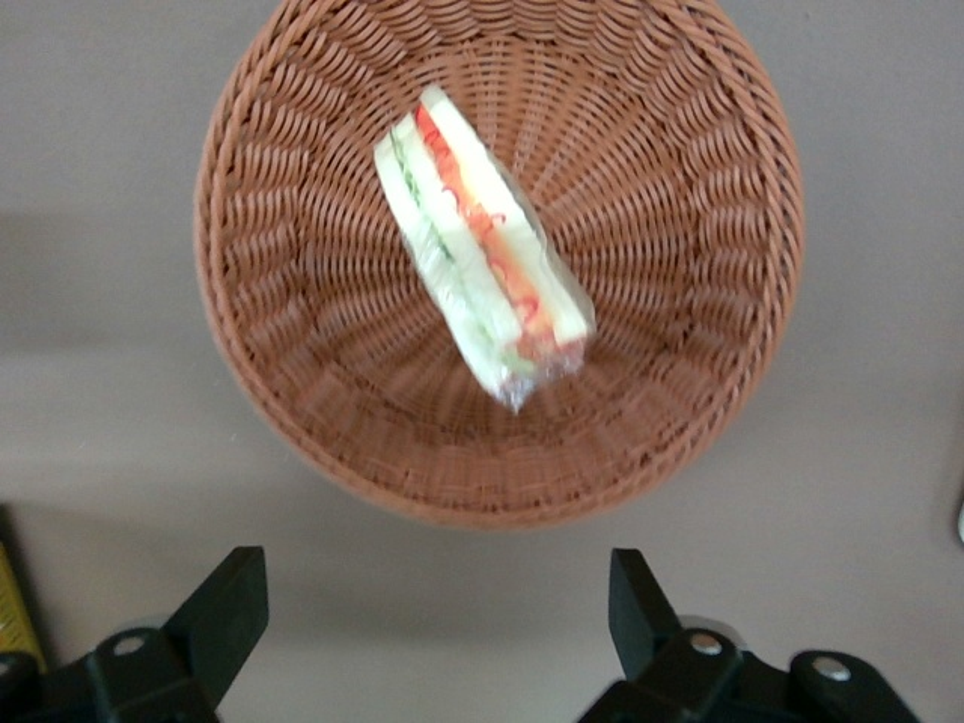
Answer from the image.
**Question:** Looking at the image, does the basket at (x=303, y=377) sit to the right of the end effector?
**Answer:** no

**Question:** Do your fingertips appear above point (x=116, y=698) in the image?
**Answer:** Yes.

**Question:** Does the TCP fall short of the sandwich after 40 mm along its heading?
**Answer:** yes

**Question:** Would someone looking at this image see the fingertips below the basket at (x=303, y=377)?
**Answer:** Yes.

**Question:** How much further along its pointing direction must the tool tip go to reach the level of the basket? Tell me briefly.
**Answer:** 173 mm from the fingertips.

